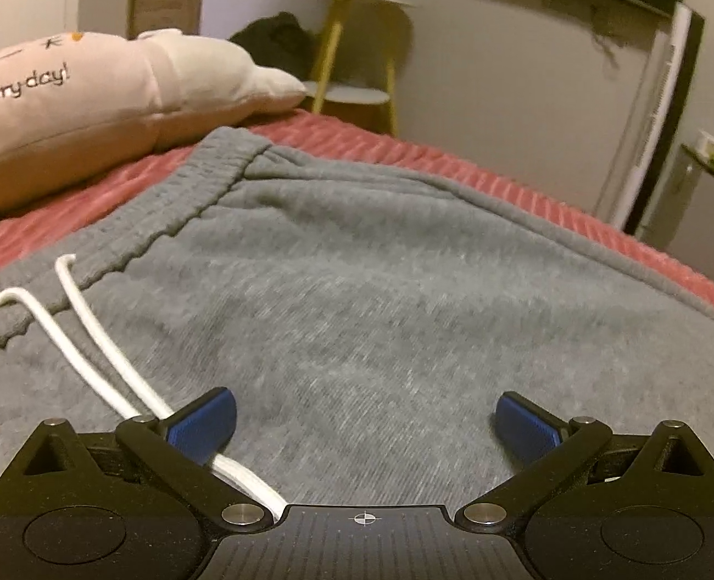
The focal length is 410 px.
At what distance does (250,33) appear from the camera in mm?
1828

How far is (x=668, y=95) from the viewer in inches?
43.20

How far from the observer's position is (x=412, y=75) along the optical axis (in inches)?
77.67

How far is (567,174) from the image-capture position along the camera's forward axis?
1.725m

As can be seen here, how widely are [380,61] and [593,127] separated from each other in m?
1.162

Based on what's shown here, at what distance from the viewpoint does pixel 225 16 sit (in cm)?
222.8

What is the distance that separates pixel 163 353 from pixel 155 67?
32.2 centimetres

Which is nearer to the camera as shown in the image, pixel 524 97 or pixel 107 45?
pixel 107 45

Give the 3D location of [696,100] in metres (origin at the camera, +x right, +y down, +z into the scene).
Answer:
(1.398, -0.807, 1.141)

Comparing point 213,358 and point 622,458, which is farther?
point 213,358

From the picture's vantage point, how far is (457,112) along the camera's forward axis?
6.318ft

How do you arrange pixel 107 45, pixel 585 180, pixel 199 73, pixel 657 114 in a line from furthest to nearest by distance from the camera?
pixel 585 180
pixel 657 114
pixel 199 73
pixel 107 45

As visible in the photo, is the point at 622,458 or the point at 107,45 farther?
the point at 107,45

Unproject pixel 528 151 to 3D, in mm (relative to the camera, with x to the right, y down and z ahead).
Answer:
(822, -673, 1799)

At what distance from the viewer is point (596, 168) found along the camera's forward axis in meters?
1.624

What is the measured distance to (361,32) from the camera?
199.0 centimetres

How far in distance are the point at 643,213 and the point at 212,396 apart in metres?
1.756

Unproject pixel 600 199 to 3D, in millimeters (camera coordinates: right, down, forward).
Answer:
(1133, -435, 1667)

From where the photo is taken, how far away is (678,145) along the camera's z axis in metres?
1.222

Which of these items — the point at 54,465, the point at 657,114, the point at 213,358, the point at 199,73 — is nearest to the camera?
the point at 54,465

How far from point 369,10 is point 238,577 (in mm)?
2443

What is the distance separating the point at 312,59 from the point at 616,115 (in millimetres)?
1481

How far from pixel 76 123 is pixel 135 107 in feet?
0.211
